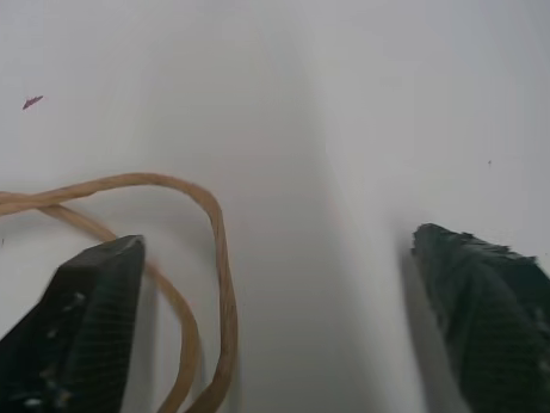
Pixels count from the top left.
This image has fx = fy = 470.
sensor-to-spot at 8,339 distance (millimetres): 64
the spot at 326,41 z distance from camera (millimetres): 137
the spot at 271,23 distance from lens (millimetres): 141
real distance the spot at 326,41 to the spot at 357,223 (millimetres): 57
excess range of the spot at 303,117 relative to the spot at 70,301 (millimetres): 59
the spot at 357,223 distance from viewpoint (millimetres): 114
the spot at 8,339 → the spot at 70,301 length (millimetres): 10
